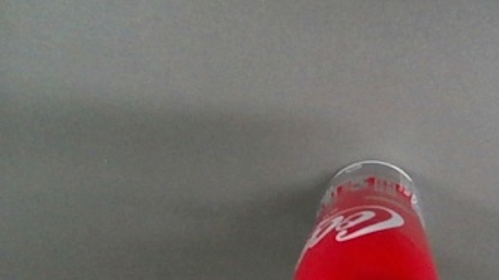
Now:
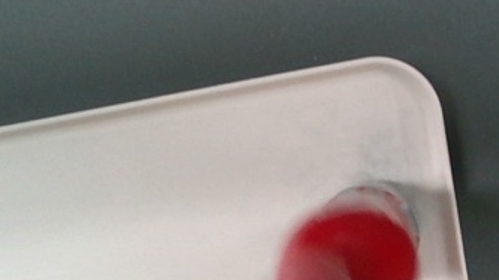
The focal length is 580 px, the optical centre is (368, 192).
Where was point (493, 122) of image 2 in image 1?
out of view
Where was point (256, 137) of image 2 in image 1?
out of view
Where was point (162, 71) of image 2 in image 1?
out of view
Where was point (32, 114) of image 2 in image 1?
out of view
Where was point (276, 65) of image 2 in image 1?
out of view
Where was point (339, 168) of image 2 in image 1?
out of view
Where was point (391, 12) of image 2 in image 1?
out of view
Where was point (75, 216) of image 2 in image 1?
out of view
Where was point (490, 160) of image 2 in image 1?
out of view
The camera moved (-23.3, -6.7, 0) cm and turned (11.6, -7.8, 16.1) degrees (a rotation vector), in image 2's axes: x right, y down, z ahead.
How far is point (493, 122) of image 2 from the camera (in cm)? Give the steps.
In image 1: out of view, so can't triangulate
Depth: about 30.3 cm
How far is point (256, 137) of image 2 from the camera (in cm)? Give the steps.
In image 1: out of view, so can't triangulate
Depth: about 31.5 cm
